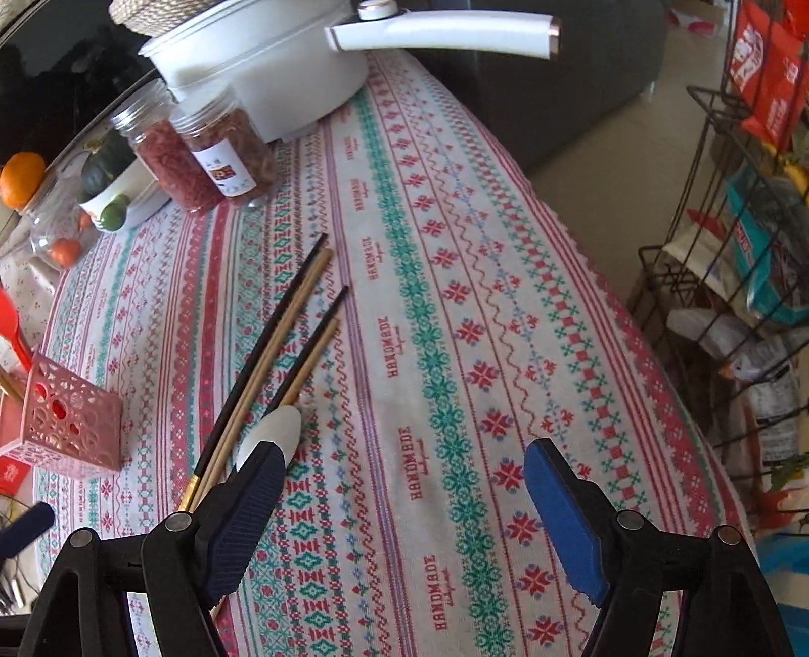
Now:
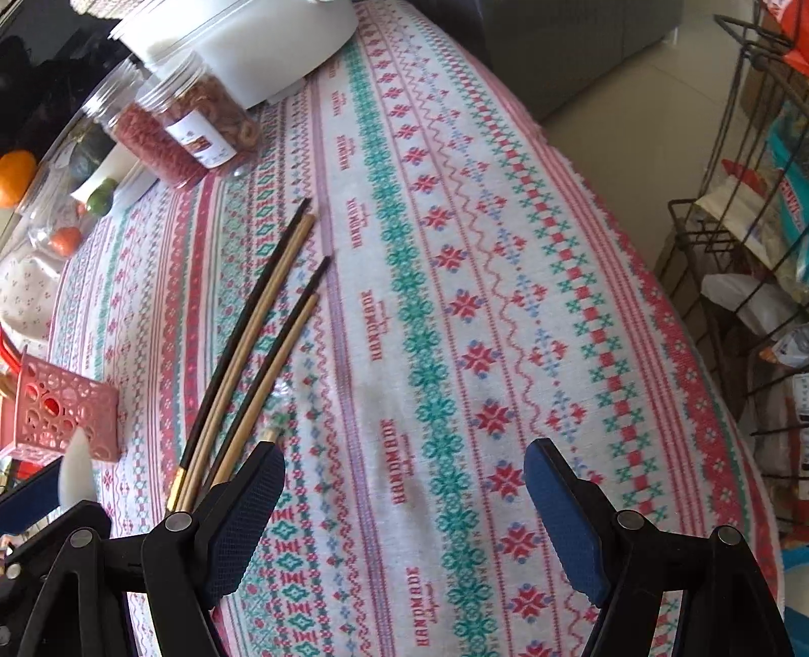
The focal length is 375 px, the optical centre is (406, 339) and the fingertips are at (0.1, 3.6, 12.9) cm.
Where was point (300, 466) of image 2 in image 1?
[321, 470]
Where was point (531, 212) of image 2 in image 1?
[525, 256]
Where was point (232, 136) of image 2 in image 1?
[254, 169]
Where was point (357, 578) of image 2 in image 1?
[376, 571]
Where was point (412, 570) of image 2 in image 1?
[429, 559]
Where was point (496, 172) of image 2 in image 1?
[495, 221]
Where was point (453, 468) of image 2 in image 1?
[463, 466]
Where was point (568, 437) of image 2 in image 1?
[560, 437]
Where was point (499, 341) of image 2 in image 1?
[499, 361]
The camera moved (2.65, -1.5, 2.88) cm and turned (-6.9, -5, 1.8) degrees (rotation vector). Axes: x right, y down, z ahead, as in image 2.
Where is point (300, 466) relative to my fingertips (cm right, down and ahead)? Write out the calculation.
Same point in image 1: (321, 470)
Lens distortion: small
With the camera's turn undone = (321, 470) rotated by (6.9, 5, -1.8) degrees = (360, 422)
Disparity in x = 360 - 300 = 60 px
Pixels from centre = 360 - 406 = -46 px
Depth = (focal length * move right - pixels from centre * move ahead) / disparity = (375 * 2.65 - (-46) * 2.88) / 60 = (993.75 - (-132.48)) / 60 = 1126.23 / 60 = 18.8 cm
Right of the camera: about -5.7 cm
Down from the camera: about 6.8 cm
Offset = (right, down, depth) - fingertips = (-5.7, 6.8, 18.8) - (0.1, 3.6, 12.9) = (-5.8, 3.2, 5.9) cm
Would the fingertips close on that exact spot? no
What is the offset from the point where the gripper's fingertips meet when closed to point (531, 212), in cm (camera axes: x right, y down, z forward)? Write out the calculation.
Same point in image 1: (525, 256)
Lens distortion: too large to triangulate
Depth by eye: about 18.6 cm
Right of the camera: about 6.8 cm
Down from the camera: about -6.9 cm
Offset = (right, down, depth) - fingertips = (6.8, -6.9, 18.6) - (0.1, 3.6, 12.9) = (6.7, -10.5, 5.7) cm
Would the fingertips close on that exact spot? no
